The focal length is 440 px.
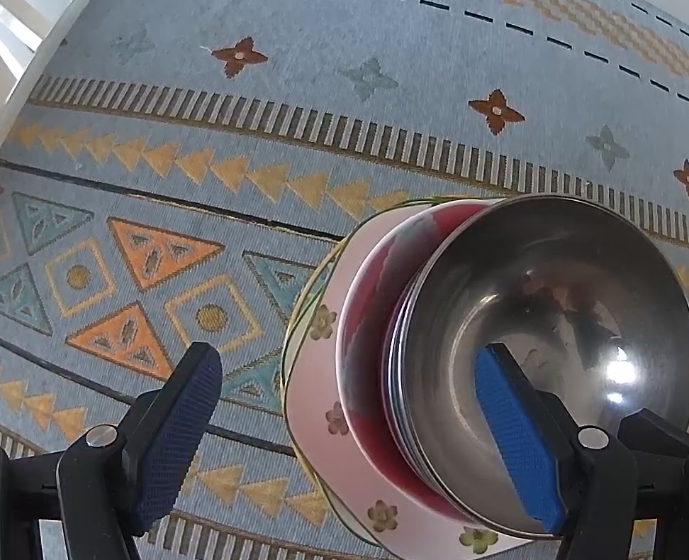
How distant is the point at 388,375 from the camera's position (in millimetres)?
135

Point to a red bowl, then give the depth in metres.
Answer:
(385,316), 0.147 metres

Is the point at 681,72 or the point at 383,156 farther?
the point at 681,72

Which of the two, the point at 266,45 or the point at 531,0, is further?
the point at 531,0

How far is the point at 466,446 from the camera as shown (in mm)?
137

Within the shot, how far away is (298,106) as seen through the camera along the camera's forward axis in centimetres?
28.2

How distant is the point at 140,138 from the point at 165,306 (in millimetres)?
123

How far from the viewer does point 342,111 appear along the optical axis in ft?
0.927

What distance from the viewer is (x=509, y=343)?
159mm

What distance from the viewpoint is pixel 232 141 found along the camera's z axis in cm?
27.4

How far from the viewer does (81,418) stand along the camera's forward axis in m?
0.229

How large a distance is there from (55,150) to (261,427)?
249mm

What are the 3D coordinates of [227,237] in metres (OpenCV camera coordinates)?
(-0.072, -0.025, 0.259)

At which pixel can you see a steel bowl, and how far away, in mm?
[553, 321], 159 mm

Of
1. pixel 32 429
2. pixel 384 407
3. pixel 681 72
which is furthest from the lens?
pixel 681 72

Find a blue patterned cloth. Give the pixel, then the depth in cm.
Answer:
(277, 102), 28.2 cm

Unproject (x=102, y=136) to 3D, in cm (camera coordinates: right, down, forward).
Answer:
(-17.8, -10.0, 27.0)

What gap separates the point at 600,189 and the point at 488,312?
0.671ft

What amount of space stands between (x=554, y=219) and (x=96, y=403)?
0.266 metres

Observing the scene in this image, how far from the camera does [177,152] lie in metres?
0.270
